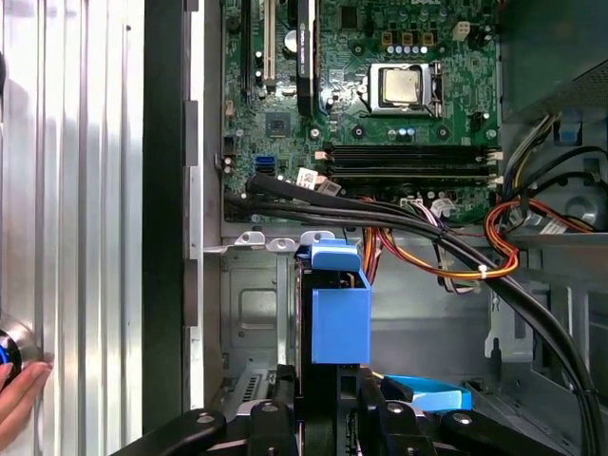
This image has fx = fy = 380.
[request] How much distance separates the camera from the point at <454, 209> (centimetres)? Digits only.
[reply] 32.7
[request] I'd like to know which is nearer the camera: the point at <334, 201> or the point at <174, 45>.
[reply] point at <174, 45>
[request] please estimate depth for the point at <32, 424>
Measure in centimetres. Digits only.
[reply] 34.2
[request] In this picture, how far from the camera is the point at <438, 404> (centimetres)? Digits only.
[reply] 16.2
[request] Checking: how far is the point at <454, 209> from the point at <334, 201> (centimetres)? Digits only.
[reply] 12.9
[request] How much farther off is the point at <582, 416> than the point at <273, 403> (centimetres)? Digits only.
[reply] 9.6
